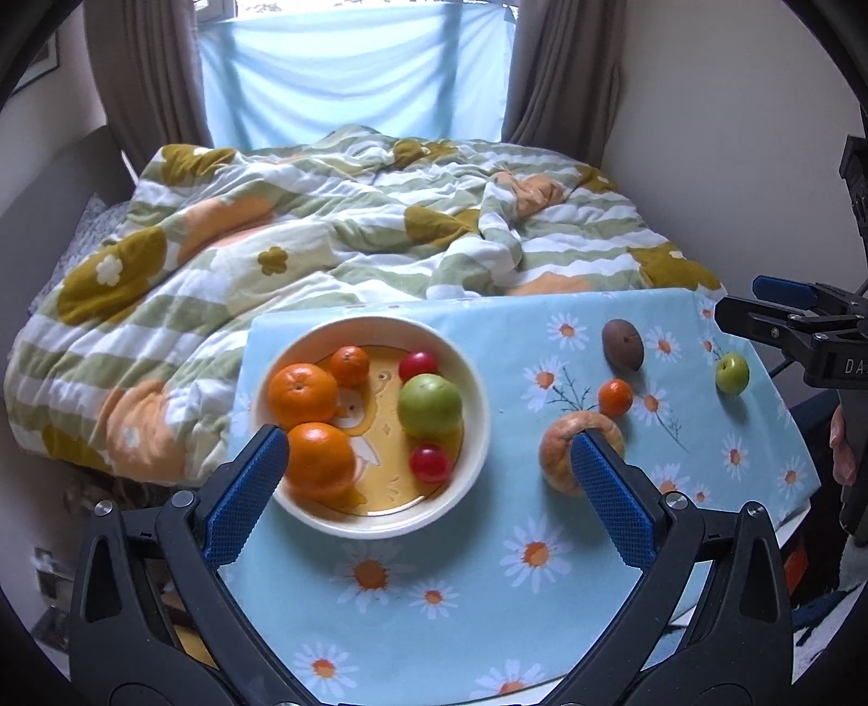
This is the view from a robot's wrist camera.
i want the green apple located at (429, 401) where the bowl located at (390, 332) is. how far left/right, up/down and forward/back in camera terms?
Left: 3.8 centimeters, then up: 5.2 centimeters, then forward: 7.2 centimeters
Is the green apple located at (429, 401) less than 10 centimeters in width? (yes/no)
Yes
